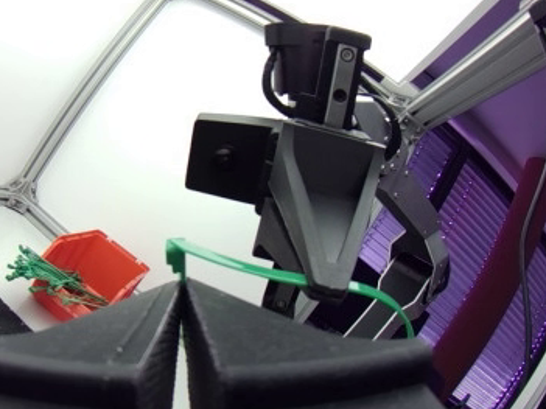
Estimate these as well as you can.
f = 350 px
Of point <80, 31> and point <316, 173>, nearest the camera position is point <316, 173>.
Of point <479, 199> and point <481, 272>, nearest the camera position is point <481, 272>.
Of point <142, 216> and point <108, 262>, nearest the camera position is point <108, 262>.
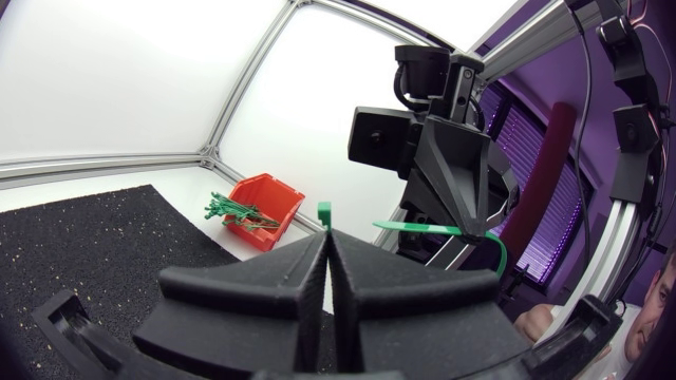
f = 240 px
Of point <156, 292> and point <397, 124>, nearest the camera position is point <397, 124>.
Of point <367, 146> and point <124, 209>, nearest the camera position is point <367, 146>.
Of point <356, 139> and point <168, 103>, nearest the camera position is point <356, 139>.
